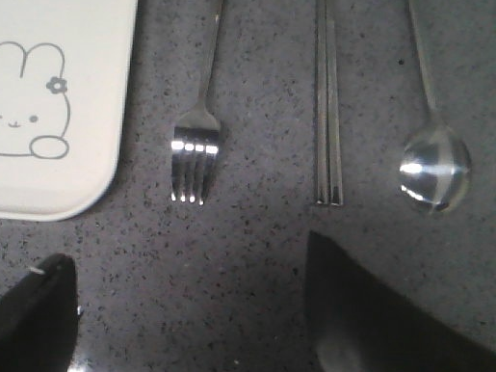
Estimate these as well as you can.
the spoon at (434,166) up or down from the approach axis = down
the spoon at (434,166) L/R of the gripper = right
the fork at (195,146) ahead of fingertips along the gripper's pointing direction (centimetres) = 14.4
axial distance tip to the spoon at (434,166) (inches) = 5.3
